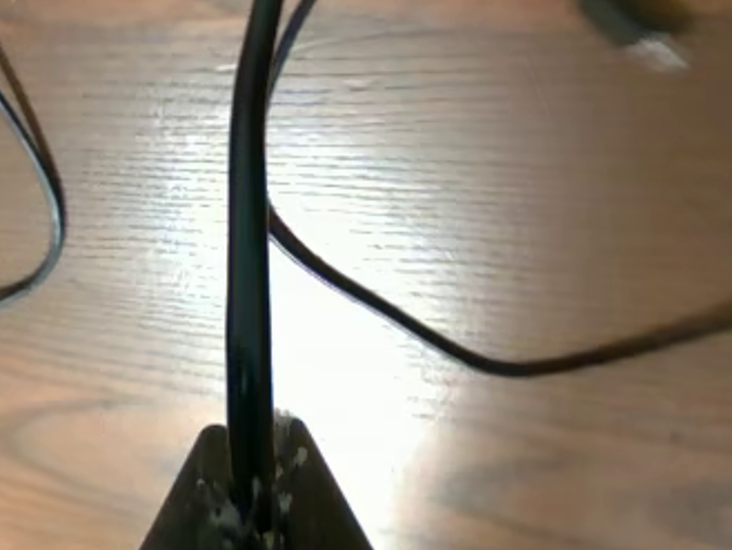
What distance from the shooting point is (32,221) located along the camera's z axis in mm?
294

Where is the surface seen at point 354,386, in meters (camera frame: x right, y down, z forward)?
(-0.006, 0.048, 0.325)

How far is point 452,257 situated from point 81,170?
0.497ft

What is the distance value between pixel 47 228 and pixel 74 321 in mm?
50

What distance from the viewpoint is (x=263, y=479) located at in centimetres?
7.6

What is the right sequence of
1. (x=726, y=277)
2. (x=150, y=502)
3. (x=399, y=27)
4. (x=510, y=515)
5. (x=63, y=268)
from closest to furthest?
(x=399, y=27) < (x=726, y=277) < (x=63, y=268) < (x=510, y=515) < (x=150, y=502)

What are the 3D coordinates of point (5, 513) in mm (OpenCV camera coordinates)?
(-213, 143, 407)

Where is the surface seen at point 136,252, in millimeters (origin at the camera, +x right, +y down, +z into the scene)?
(-98, -9, 298)

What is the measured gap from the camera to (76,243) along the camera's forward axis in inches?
11.71

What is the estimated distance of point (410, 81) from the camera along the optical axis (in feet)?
0.818

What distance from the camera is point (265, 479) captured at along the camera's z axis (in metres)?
0.076

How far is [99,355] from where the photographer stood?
33.1 centimetres

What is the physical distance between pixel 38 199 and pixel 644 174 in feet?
0.761

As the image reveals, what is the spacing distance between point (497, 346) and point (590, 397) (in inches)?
1.72

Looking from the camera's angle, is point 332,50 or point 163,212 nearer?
point 332,50

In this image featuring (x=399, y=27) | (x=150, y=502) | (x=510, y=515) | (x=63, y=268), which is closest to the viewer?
(x=399, y=27)

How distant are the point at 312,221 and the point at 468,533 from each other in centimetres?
17.9

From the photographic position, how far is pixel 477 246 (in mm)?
281

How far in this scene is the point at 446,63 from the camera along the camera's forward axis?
24.5 cm

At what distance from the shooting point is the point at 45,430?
0.364 meters

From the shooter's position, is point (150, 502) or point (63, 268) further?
point (150, 502)

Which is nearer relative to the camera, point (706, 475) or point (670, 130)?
point (670, 130)

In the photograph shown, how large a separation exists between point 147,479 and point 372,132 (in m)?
0.229
